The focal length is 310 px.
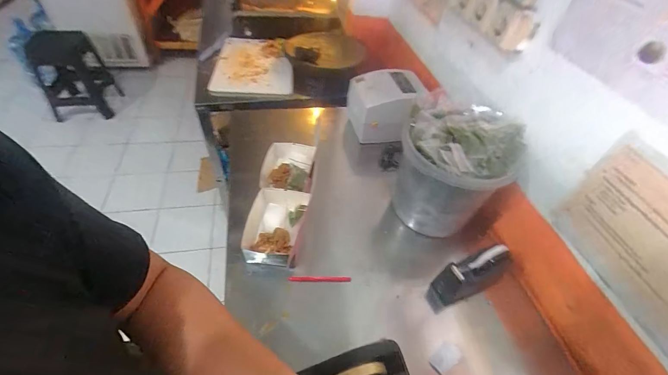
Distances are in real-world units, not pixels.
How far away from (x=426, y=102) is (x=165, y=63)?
2453 mm

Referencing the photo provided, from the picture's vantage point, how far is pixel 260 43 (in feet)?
4.20

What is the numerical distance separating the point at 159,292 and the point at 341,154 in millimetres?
780

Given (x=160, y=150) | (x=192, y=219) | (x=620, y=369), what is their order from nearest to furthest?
(x=620, y=369) → (x=192, y=219) → (x=160, y=150)

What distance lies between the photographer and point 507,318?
0.71 metres

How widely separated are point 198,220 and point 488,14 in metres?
1.57

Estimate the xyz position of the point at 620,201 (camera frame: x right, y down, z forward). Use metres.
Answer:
(0.462, 0.023, 0.496)

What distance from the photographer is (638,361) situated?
50.6 centimetres

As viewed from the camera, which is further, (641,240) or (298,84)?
(298,84)

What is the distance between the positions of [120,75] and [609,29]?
2523mm

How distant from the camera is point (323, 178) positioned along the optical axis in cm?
113.1

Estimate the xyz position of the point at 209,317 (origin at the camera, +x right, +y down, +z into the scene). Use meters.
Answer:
(-0.135, 0.141, 0.333)

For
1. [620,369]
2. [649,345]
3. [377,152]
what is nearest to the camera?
[649,345]

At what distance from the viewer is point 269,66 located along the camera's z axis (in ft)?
4.09

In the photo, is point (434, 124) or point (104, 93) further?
point (104, 93)

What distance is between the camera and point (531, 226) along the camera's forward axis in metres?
0.72

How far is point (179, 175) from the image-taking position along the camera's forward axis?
1989 mm

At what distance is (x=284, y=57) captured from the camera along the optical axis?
1219 mm

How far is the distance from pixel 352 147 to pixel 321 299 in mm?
531

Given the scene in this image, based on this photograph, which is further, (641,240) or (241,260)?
(241,260)

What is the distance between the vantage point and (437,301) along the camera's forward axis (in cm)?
68.2

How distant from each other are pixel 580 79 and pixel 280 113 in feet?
2.66

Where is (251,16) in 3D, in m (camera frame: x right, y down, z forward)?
(-0.378, -0.789, 1.416)
